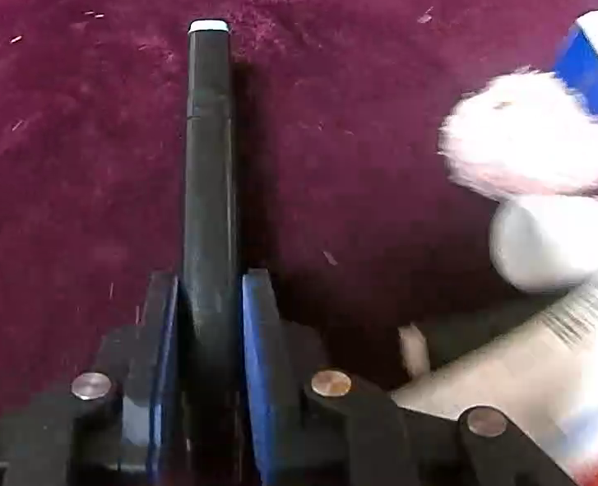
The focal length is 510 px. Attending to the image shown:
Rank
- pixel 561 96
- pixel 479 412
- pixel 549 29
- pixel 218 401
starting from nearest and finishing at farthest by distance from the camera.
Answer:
pixel 479 412 < pixel 218 401 < pixel 561 96 < pixel 549 29

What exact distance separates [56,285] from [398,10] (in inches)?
6.30

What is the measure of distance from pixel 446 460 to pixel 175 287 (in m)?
0.070

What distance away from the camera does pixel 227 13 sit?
0.175 m

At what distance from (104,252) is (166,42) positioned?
82 mm

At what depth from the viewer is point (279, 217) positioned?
0.492 ft

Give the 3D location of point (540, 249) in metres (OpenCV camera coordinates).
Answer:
(0.066, 0.004, 0.127)

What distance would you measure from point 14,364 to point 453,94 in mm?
169

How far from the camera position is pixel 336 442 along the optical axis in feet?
0.255

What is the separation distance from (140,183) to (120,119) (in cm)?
2.6

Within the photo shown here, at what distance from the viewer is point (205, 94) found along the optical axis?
0.457 feet

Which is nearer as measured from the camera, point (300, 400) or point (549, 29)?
point (300, 400)

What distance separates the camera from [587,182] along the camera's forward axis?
0.434 ft

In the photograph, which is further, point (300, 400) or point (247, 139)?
point (247, 139)

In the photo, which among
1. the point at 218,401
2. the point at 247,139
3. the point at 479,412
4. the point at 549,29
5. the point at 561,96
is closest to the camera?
the point at 479,412

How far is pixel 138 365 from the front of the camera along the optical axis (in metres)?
0.087

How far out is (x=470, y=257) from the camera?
15.0cm

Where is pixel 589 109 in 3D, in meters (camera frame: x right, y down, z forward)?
(0.111, -0.044, 0.163)

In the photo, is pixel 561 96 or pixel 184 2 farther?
pixel 184 2

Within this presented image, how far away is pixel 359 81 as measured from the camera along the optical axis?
0.169 m

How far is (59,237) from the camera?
141 millimetres

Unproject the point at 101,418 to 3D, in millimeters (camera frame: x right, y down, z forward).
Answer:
(-31, 30, 75)

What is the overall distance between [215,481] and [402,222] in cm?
9.1
